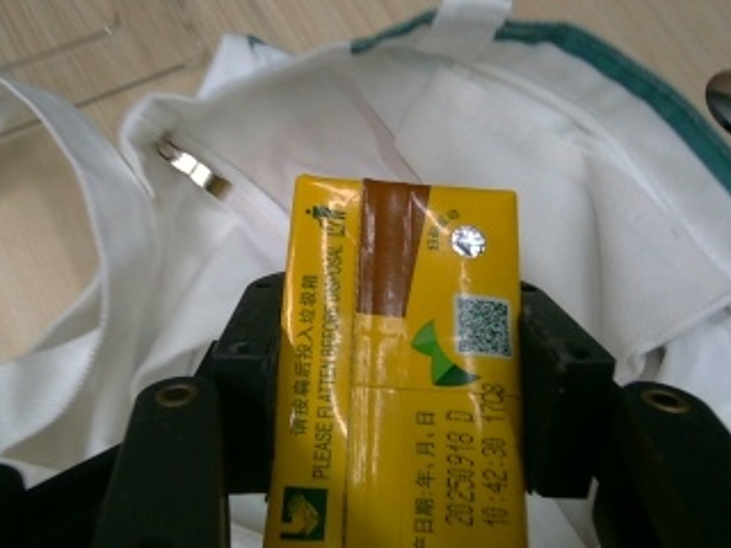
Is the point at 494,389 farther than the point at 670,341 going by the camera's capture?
No

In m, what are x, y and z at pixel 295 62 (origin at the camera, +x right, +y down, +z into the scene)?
(-0.024, -0.073, 0.170)

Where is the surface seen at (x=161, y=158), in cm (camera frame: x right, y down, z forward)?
(-7.6, -4.3, 18.1)

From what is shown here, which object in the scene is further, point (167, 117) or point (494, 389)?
point (167, 117)

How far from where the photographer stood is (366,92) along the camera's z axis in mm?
220

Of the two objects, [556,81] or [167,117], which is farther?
[556,81]

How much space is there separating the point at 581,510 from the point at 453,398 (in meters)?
0.165

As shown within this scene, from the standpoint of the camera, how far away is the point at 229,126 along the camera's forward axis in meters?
0.201

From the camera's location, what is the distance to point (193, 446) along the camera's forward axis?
5.3cm

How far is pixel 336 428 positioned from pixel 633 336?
13.7 centimetres

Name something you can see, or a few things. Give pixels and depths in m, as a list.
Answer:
- yellow drink carton (394, 368): 0.070 m

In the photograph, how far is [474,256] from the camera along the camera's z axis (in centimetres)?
7.6

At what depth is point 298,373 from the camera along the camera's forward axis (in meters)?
0.070

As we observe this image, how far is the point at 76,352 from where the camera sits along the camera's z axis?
0.496 feet

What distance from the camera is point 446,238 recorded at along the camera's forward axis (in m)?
0.076

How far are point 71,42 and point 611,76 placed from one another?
245mm

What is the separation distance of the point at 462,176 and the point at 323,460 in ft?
0.522

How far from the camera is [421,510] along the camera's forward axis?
0.210 ft
